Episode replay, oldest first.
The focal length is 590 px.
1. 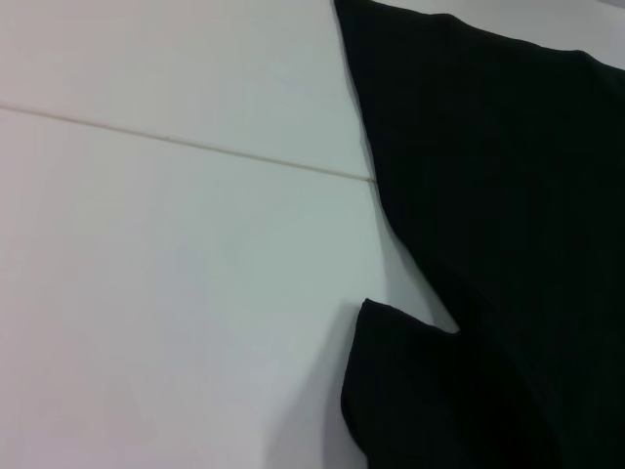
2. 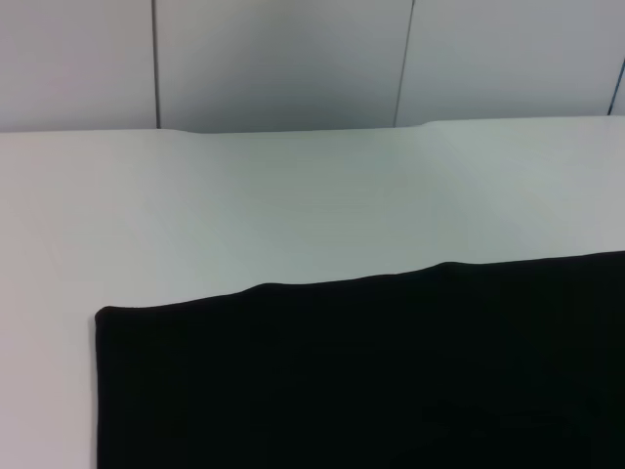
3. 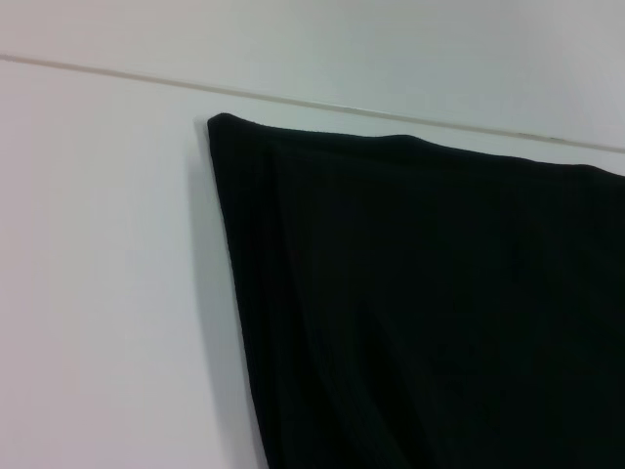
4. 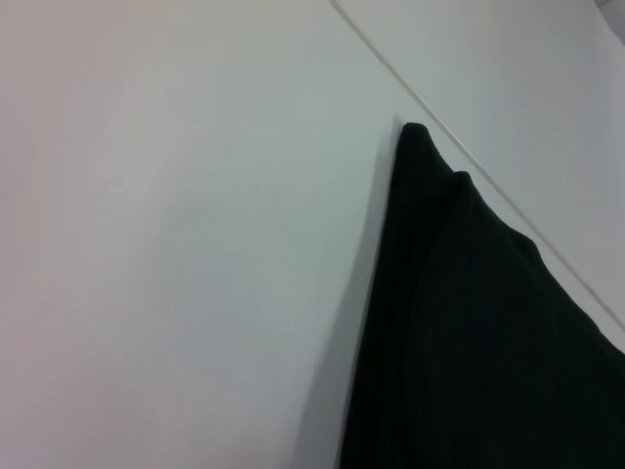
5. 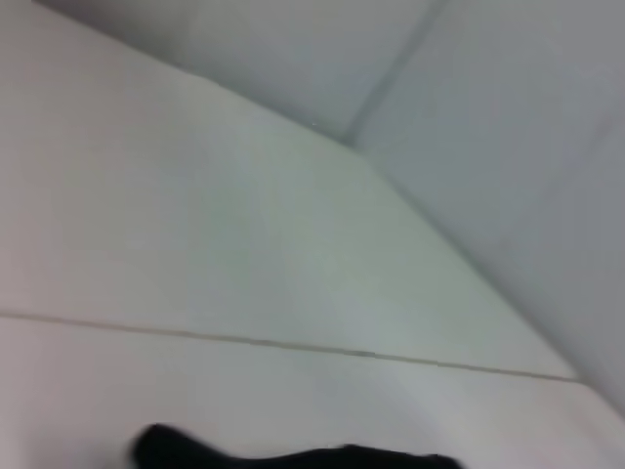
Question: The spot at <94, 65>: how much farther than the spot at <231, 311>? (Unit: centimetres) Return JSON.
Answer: {"estimate_cm": 24.2}

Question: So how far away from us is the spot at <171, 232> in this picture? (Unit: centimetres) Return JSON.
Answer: {"estimate_cm": 45.7}

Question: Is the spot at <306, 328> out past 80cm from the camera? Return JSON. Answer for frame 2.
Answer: {"estimate": false}

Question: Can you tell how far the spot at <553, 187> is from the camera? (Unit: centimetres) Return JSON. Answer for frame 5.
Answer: {"estimate_cm": 91.1}

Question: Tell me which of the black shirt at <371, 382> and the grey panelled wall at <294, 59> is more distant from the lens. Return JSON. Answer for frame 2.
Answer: {"estimate": "grey panelled wall"}

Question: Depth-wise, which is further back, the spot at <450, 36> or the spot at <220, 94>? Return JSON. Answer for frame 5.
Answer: {"estimate": "spot at <450, 36>"}

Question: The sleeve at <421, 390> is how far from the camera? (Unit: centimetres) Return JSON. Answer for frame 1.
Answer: {"estimate_cm": 25.1}

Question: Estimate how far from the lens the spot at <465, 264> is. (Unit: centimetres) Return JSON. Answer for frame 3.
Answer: {"estimate_cm": 31.1}

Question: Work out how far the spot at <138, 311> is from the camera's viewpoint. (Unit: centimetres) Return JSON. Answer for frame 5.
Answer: {"estimate_cm": 35.4}

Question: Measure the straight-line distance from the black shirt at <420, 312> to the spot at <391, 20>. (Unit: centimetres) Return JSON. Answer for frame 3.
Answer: {"estimate_cm": 25.4}

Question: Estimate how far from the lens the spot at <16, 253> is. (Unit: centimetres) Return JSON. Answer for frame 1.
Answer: {"estimate_cm": 24.5}

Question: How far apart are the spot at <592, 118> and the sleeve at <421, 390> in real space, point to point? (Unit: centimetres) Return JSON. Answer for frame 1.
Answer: {"estimate_cm": 36.6}

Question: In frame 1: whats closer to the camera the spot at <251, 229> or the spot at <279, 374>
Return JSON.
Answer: {"estimate": "spot at <279, 374>"}

